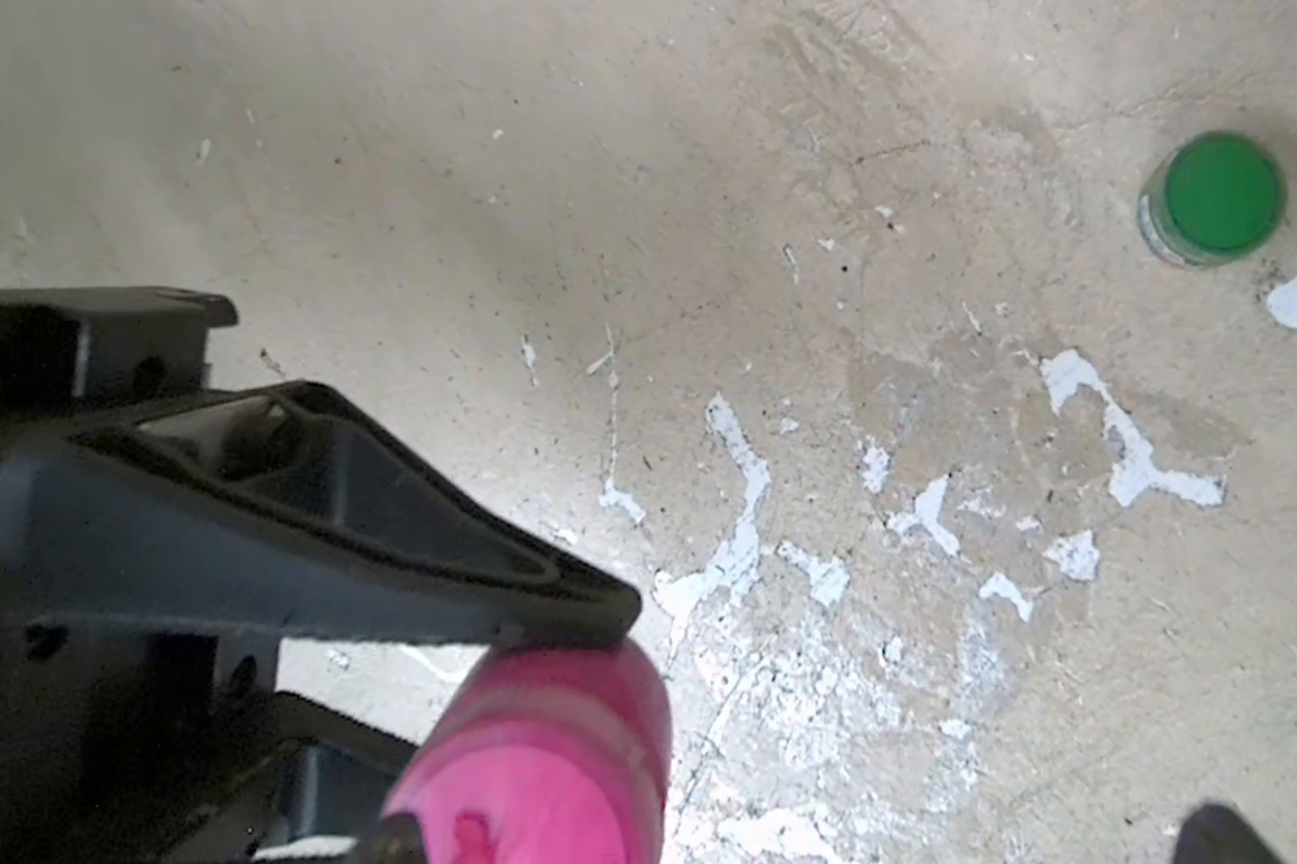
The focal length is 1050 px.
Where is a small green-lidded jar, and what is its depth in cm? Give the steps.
Position in the image: (1210, 203)
Endpoints: (1167, 158), (1256, 247)
Size in pixels = sqrt((1256 - 1167)^2 + (247 - 158)^2) = 126 px
Actual size: about 3.2 cm
Distance = focal length * actual size / size in pixels = 1050 * 3.2 / 126 = 26.7 cm
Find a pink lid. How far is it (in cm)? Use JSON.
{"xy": [539, 771], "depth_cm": 12.1}
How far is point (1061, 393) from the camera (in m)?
0.316
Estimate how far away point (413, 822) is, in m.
0.097
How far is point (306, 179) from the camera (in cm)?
35.3
